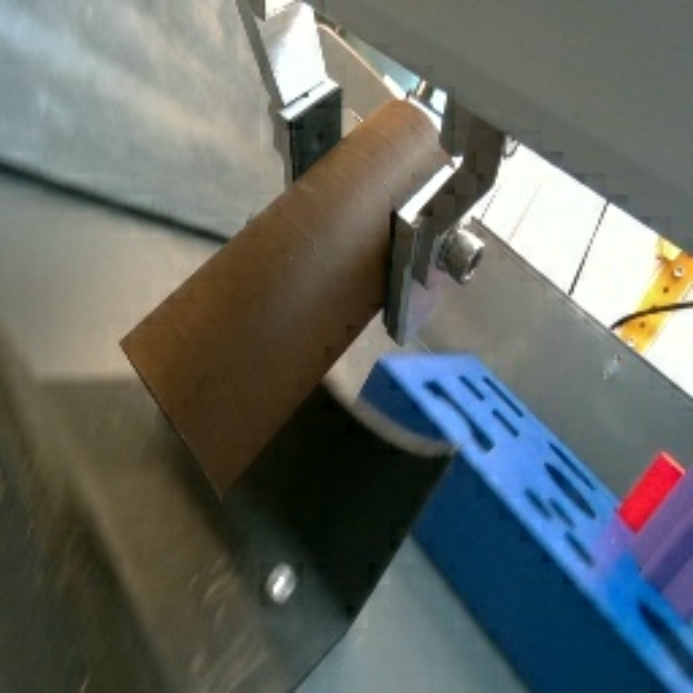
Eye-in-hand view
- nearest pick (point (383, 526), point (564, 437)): Point (383, 526).
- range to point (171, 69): 360 mm.
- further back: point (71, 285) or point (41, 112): Point (41, 112).
